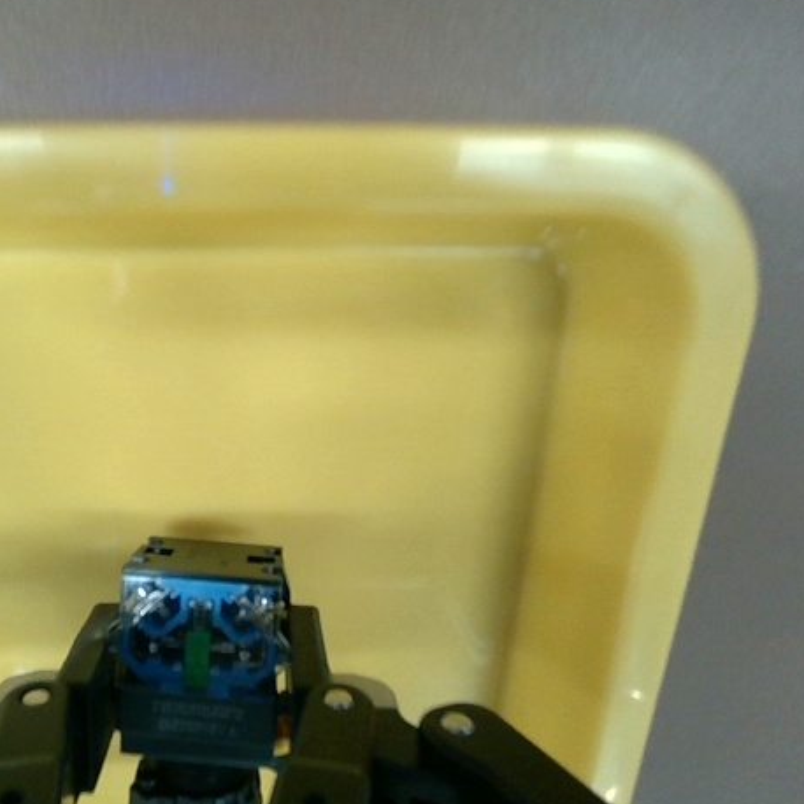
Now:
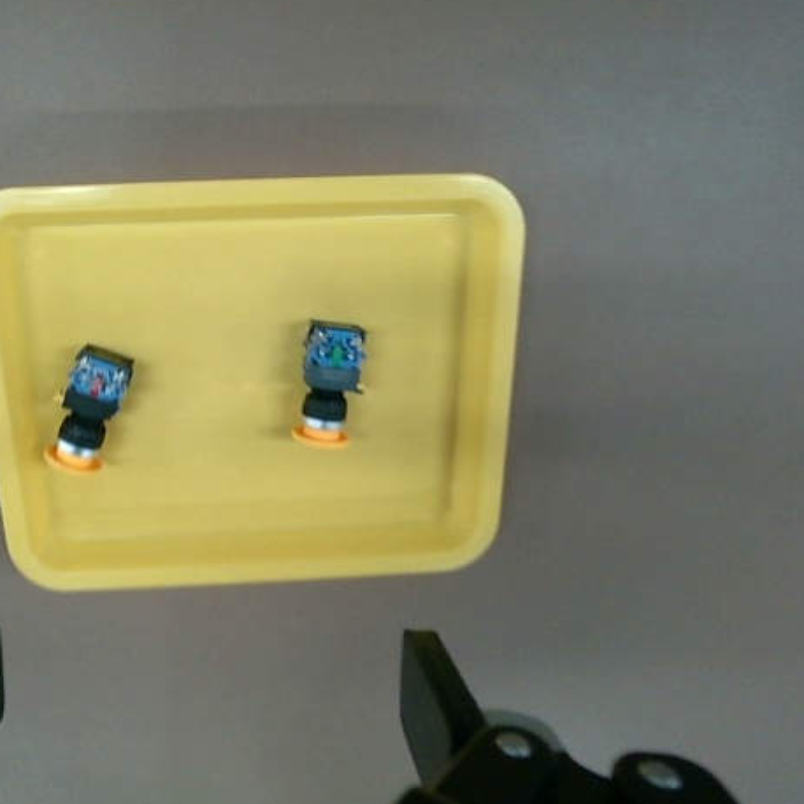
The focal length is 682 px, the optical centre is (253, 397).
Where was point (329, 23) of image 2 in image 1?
out of view
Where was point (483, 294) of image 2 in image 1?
[597, 473]
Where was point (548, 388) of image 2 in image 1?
[711, 660]
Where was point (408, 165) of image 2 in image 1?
[408, 114]
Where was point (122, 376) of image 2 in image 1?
out of view
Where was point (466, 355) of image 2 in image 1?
[531, 599]
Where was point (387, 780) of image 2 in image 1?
out of view
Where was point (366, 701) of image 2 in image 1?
out of view
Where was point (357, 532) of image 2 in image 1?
out of view
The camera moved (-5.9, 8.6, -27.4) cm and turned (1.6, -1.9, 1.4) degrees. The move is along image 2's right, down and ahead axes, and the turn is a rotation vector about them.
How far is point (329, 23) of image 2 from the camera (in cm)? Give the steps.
Same point in image 1: out of view, so can't triangulate
Estimated depth ≈ 39.3 cm
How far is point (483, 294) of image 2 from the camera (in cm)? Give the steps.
Same point in image 1: (597, 473)
Lens distortion: small
Without the rotation = (597, 473) rotated by (-1.6, 1.9, -1.4) degrees = (629, 485)
Parallax in y = 485 - 294 = 191 px
Pixels from centre = 485 - 397 = 88 px
Depth = (focal length · move down - pixels from centre · move ahead) / parallax = (682 · 8.6 - 88 · (-27.4)) / 191 = (5865.2 - (-2411.2)) / 191 = 8276.4 / 191 = 43.3 cm
